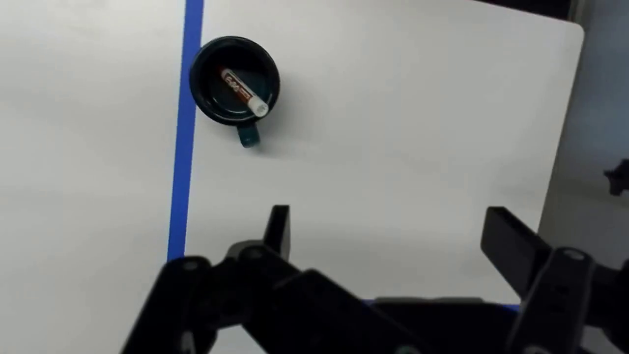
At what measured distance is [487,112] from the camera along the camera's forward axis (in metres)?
0.590

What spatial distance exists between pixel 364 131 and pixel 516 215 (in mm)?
324

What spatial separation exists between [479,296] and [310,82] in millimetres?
492

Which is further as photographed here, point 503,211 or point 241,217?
point 241,217

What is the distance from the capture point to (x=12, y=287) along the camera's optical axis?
1.695ft

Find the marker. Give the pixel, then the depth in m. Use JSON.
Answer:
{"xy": [243, 91], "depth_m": 0.435}

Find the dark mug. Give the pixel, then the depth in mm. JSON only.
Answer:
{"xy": [260, 61], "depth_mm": 434}

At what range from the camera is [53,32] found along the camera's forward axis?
463 millimetres

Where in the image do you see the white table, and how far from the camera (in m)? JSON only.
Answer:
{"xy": [393, 123], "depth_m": 0.566}

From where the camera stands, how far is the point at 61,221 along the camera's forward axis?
0.511 meters

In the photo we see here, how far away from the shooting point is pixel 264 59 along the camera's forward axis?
425mm

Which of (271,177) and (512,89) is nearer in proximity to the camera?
(271,177)

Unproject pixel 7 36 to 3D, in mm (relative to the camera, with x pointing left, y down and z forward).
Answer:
(389, -179, 455)

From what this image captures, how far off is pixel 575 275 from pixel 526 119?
0.589 meters

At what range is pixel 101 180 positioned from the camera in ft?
1.673

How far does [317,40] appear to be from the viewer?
521 mm

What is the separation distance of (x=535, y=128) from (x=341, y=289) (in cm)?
64.5

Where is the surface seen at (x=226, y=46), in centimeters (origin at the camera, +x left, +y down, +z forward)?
(10.3, -15.2, 41.6)

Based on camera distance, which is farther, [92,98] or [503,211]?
[92,98]

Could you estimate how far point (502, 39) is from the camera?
56.9 cm
